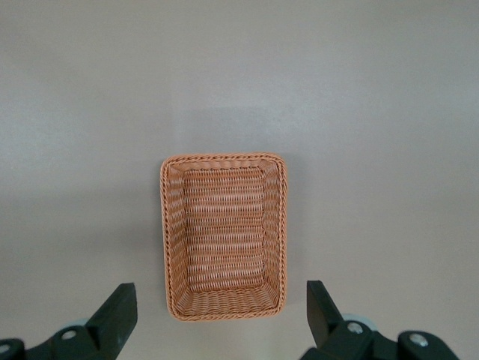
**Question:** For this image, determine the depth of the basket. (Unit: inches)
**Answer:** 24.2 inches

**Question:** How wide is the basket, so I know how far to open the claw? (Unit: inches)
**Answer:** 9.4 inches

